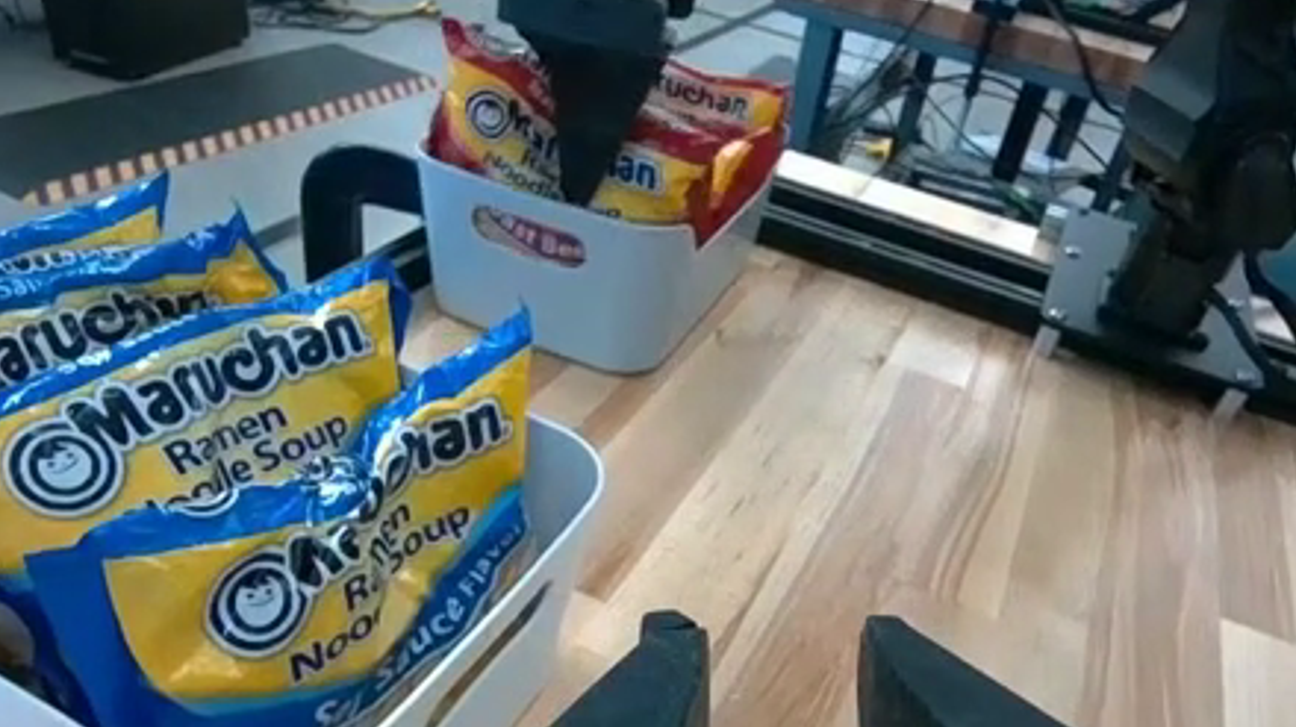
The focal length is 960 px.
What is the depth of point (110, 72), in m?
2.833
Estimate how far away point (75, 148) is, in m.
2.445
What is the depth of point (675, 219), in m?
0.430
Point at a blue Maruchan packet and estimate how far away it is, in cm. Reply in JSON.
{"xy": [251, 607], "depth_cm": 19.6}
